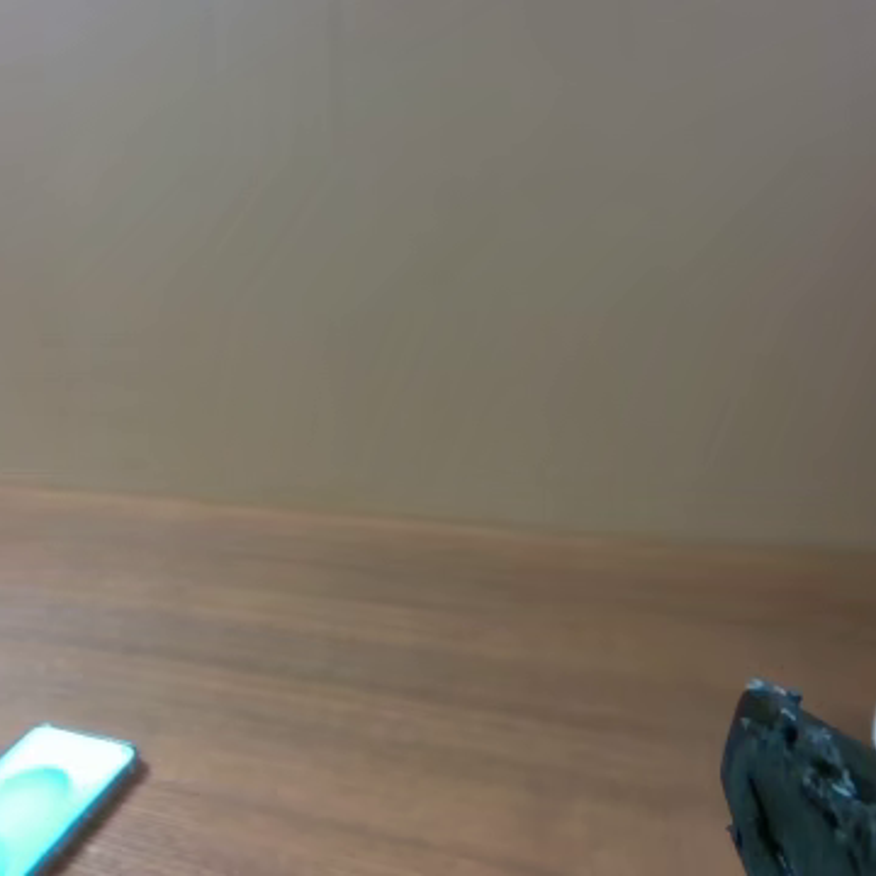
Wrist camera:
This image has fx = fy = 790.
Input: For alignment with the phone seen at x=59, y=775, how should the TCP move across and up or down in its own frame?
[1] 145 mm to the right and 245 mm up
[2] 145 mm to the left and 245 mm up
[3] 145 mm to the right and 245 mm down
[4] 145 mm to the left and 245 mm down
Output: 4
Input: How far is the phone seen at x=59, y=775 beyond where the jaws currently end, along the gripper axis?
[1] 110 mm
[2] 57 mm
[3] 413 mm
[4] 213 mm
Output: 4
